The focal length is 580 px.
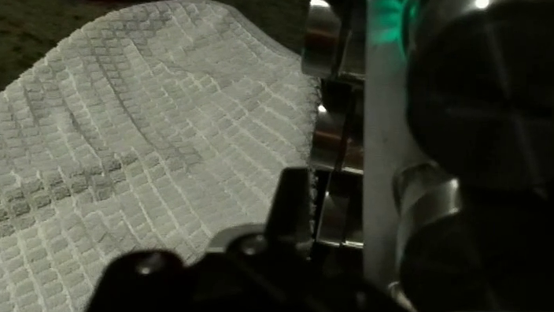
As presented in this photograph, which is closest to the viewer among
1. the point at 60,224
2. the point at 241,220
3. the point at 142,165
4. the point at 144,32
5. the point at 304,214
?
the point at 304,214

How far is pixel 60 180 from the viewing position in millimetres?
441

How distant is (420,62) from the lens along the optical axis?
10.6 centimetres

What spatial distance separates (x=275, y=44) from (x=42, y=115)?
213 millimetres

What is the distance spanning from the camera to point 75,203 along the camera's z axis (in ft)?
1.435

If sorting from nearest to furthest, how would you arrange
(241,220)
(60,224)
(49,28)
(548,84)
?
(548,84), (241,220), (60,224), (49,28)

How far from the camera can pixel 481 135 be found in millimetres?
110

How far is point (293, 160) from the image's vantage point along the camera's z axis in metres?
0.403

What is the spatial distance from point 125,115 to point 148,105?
0.072ft

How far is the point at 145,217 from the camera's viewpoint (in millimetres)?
404

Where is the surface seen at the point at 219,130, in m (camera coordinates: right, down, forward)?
(-0.045, -0.021, 0.480)

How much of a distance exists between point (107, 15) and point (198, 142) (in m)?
0.213

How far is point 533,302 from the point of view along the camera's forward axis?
147 mm

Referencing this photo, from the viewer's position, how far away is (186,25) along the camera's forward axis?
2.001 ft

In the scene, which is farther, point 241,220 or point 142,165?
point 142,165

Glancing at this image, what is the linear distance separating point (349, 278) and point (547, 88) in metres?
0.051

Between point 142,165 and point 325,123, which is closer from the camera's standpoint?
point 325,123

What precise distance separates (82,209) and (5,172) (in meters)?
0.067

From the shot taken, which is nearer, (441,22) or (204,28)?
(441,22)

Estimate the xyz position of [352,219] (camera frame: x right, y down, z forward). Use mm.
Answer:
(40, 33, 300)

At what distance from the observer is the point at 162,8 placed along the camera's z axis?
631 millimetres

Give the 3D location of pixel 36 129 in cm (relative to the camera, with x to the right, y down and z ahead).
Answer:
(-18.8, -2.2, 48.8)
